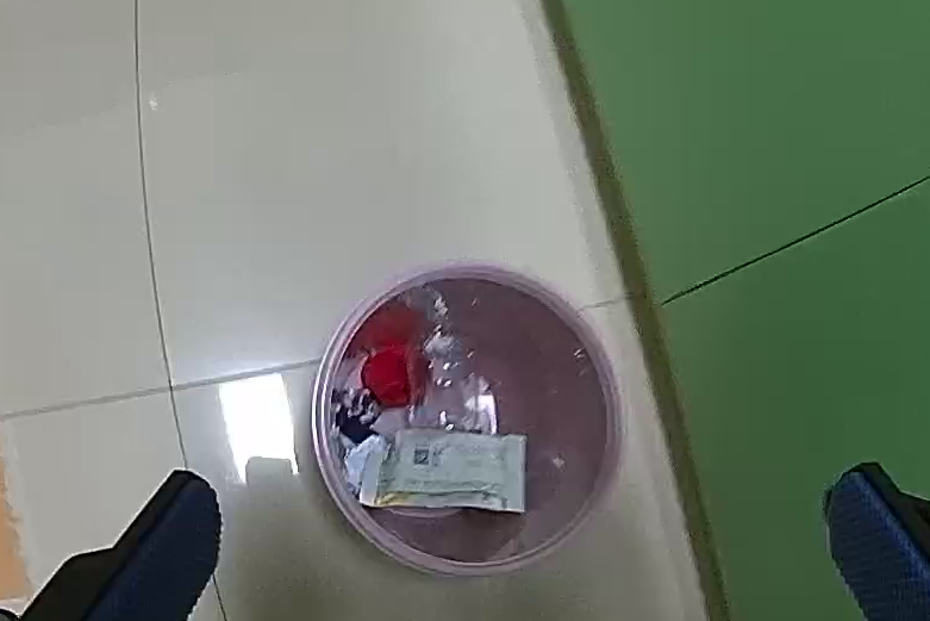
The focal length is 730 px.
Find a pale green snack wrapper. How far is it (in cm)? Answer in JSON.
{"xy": [451, 472], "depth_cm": 61.1}
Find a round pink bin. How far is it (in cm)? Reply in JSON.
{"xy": [599, 385], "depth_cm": 51.9}
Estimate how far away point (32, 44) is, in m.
0.621
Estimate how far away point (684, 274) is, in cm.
65.6
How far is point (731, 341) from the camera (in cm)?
60.3
